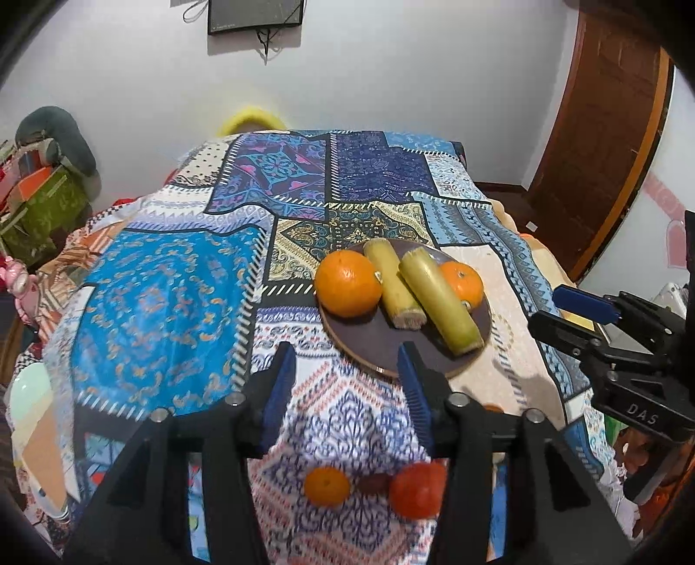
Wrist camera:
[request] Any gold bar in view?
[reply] no
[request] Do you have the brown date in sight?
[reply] yes
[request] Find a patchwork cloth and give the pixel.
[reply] (183, 278)
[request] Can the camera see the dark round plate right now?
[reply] yes
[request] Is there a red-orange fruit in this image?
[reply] yes
